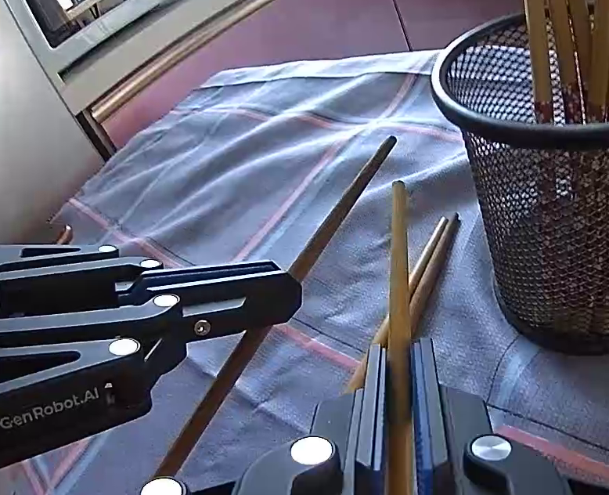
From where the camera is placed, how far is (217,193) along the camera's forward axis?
328 mm

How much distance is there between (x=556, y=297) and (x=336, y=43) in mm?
872

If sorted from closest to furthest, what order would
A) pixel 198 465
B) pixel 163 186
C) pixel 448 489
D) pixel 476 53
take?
pixel 448 489 → pixel 476 53 → pixel 198 465 → pixel 163 186

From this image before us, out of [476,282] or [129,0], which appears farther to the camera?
[129,0]

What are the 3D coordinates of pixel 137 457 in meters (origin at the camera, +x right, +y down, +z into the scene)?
(-0.083, 0.098, 0.204)

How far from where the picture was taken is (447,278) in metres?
0.199

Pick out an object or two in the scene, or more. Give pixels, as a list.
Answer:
- mesh holder (589, 215)
- lighter chopstick (398, 262)

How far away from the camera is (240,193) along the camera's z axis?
0.318m

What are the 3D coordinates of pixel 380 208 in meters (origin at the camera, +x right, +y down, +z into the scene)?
(0.039, -0.020, 0.248)

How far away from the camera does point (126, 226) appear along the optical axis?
1.206 feet

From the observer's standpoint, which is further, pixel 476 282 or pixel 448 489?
pixel 476 282

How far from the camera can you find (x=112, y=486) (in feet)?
0.650

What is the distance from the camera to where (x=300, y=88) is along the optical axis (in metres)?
0.399

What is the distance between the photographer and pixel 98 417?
3.94 inches

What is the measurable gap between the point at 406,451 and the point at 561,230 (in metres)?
0.072

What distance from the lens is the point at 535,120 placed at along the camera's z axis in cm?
15.2

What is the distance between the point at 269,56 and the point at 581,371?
2.522ft

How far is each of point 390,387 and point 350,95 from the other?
284 millimetres
